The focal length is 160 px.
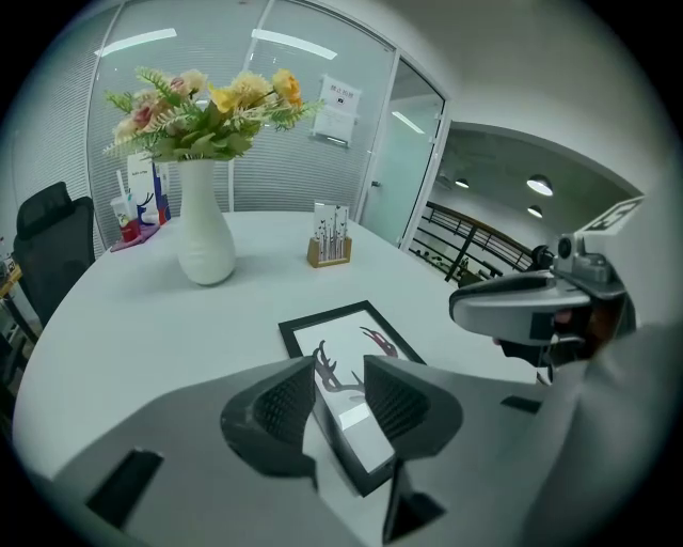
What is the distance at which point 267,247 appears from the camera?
39.3 centimetres

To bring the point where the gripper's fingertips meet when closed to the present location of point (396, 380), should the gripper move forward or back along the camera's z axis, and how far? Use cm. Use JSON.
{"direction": "back", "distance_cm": 4.2}

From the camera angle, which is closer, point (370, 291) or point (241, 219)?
point (370, 291)

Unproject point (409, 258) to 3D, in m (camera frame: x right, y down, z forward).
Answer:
(0.233, -0.058, 0.518)

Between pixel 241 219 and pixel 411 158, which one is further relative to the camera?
pixel 411 158

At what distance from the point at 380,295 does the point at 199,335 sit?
30.6 cm

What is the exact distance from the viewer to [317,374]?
0.516ft

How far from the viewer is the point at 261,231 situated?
0.475 meters

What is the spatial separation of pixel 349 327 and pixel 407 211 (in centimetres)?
215.7

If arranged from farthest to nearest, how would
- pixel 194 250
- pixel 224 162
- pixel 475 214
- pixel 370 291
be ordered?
pixel 475 214 > pixel 224 162 > pixel 370 291 > pixel 194 250

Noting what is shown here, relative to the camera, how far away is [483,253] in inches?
129.63

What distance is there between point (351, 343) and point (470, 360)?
20.5cm

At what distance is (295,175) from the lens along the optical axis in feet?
3.508

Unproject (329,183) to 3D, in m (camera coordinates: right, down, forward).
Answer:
(-0.093, -0.768, 1.232)

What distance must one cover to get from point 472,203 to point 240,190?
17.633 ft

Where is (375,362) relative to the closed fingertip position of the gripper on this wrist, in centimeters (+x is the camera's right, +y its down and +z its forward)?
(1.5, 0.4, -1.3)

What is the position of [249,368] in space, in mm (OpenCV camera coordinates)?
(-102, 104, 151)

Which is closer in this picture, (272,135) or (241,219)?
(241,219)

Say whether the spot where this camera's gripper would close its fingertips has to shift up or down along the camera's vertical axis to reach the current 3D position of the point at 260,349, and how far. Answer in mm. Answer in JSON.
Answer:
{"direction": "down", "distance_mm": 38}

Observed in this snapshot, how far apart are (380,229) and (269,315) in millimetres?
2427

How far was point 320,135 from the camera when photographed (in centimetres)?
96.7

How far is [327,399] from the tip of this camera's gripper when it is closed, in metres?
0.078

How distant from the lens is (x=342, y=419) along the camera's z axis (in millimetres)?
122

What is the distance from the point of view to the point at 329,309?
0.256m

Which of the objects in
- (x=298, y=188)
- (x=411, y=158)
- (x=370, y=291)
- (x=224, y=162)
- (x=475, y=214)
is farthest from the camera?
(x=475, y=214)

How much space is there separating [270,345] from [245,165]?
1196 mm

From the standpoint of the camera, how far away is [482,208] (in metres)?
3.384
